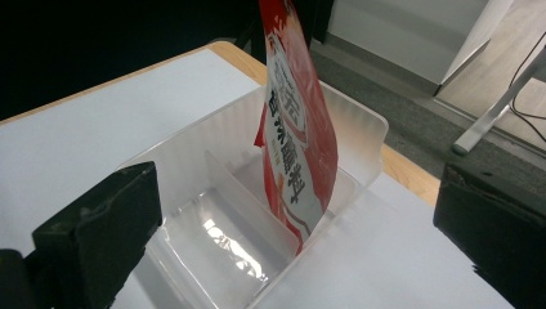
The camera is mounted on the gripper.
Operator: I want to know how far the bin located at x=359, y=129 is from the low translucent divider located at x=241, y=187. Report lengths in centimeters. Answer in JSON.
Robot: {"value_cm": 14.1}
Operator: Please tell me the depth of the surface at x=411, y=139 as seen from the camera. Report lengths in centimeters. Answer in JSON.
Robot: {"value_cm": 129.7}
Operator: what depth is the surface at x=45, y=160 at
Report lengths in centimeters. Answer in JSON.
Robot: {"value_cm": 33.7}
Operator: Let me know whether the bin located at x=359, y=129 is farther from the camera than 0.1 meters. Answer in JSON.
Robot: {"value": true}
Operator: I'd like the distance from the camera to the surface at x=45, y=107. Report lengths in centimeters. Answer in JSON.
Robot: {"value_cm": 40.7}
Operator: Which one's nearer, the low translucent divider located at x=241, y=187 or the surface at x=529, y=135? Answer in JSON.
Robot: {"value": "low translucent divider located at x=241, y=187"}
